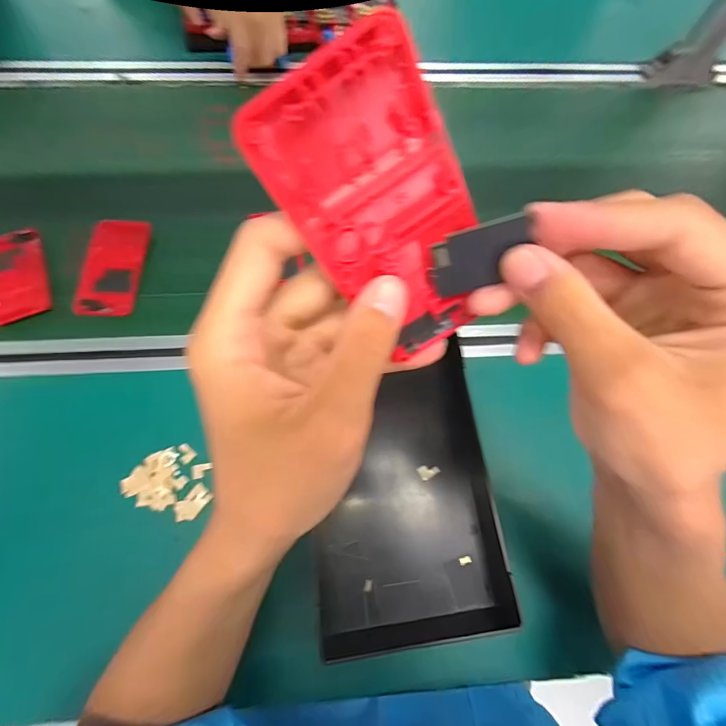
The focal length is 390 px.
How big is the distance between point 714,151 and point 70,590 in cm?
123.9

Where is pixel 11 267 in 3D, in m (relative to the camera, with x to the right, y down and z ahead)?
(-0.401, -0.109, 0.443)

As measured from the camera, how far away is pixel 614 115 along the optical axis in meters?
0.660

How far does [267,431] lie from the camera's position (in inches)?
5.61

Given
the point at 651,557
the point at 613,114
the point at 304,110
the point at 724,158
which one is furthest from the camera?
the point at 613,114

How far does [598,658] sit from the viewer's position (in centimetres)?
33.2

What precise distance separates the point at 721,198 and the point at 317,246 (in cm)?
74.9

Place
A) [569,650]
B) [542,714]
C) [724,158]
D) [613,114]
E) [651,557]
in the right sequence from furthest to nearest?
[613,114] > [724,158] > [542,714] > [569,650] > [651,557]

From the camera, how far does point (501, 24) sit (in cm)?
88.3

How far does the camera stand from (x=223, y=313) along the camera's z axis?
140 millimetres

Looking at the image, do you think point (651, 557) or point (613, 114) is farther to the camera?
point (613, 114)

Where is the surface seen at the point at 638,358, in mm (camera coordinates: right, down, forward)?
(99, -2, 138)

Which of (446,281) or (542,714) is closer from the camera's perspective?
(446,281)

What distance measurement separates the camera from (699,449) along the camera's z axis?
144 millimetres

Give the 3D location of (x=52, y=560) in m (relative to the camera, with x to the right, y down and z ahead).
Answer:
(-0.496, 0.316, 0.622)

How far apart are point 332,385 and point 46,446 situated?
0.718 m

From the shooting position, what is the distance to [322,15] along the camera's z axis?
59.5 centimetres

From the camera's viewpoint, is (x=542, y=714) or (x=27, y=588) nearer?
(x=542, y=714)

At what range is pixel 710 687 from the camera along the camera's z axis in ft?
0.718

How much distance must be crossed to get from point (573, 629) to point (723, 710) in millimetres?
150

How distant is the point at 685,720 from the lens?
0.212 m

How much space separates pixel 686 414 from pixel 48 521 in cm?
82.7

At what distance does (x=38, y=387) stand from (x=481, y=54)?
1172 mm
